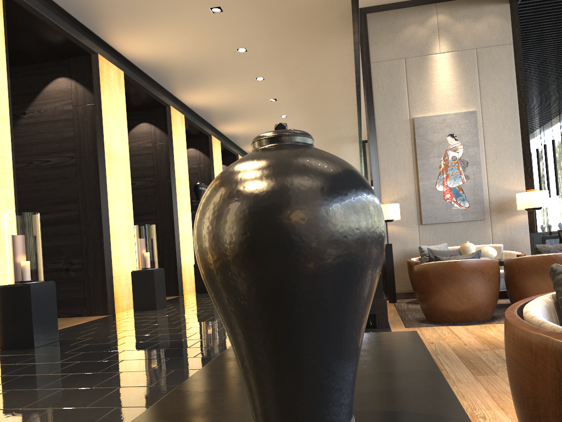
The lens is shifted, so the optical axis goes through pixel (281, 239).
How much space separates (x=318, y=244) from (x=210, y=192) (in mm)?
189

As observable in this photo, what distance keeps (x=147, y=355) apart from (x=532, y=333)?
136 inches

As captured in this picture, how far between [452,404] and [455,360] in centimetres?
257

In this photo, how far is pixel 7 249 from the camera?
505 cm

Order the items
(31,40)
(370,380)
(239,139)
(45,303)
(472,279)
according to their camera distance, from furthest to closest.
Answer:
1. (239,139)
2. (31,40)
3. (45,303)
4. (472,279)
5. (370,380)

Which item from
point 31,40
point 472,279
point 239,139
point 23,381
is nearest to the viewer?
point 23,381

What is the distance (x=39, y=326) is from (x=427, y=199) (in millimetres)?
5068

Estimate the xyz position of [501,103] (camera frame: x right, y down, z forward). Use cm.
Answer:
(302, -187, 663)

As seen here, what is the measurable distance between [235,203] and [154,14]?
7413mm

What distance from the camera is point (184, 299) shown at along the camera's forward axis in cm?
939

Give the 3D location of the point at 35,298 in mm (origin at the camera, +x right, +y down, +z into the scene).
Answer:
(-2519, 603, 4984)

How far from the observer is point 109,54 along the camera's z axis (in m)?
8.16

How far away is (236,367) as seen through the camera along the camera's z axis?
1221 mm

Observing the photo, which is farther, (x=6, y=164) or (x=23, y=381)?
(x=6, y=164)

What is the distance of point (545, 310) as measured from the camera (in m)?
1.51

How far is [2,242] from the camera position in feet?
17.8

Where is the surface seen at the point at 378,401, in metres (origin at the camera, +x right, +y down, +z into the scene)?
(0.17, 0.29, 0.87)

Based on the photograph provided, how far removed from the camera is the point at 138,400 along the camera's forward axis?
281cm

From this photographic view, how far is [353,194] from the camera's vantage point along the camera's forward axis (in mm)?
688

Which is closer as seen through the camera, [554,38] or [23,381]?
[23,381]

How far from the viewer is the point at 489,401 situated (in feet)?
7.76

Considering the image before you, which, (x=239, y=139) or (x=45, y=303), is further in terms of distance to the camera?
(x=239, y=139)

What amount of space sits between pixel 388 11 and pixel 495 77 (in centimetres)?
176
